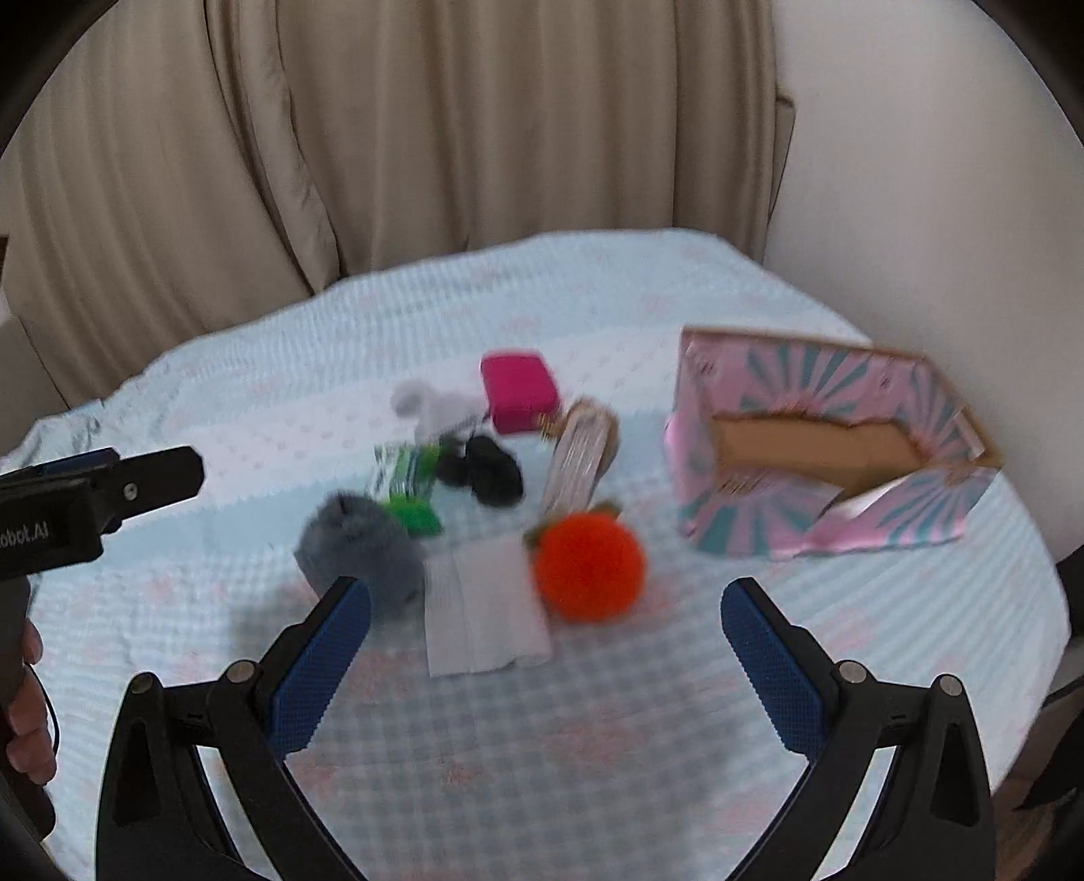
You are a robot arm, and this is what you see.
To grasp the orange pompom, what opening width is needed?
7.4 centimeters

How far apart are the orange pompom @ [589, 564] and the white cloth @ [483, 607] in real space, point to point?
9.3 centimeters

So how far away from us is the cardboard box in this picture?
35.9 centimeters

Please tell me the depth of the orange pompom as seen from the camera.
26.0 centimeters

